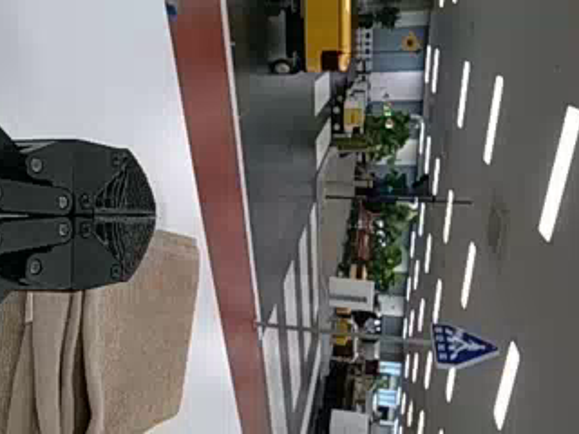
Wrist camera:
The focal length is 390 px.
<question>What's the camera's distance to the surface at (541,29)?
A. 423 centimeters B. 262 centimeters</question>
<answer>A</answer>
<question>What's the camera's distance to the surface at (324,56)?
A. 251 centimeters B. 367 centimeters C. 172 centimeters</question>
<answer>B</answer>
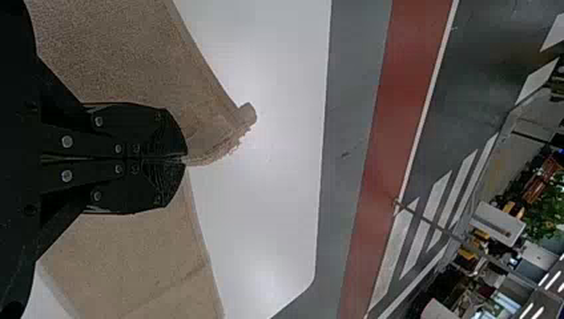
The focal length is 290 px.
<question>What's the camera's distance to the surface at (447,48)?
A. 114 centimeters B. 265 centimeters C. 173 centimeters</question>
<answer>B</answer>
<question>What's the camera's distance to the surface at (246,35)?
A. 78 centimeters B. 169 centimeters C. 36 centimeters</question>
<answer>C</answer>
